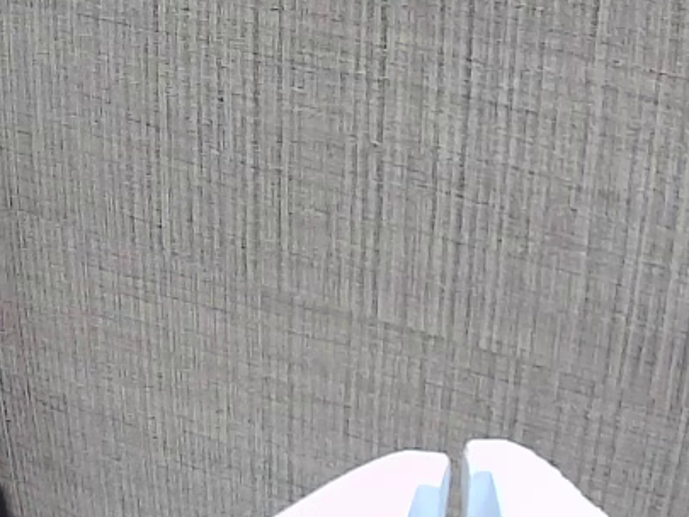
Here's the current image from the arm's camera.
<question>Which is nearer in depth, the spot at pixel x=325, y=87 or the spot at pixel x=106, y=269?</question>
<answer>The spot at pixel x=325, y=87</answer>
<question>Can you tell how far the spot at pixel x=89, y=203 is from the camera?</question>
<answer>13.9 centimeters</answer>
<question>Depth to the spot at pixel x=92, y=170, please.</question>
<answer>13.7 centimeters</answer>
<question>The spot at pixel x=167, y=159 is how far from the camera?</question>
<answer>13.0 centimeters</answer>
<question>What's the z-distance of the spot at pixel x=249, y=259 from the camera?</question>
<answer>12.9 centimeters</answer>
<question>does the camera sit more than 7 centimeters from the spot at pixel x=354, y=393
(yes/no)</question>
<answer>Yes</answer>
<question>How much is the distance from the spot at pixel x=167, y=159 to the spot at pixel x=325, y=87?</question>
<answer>2.8 centimeters</answer>
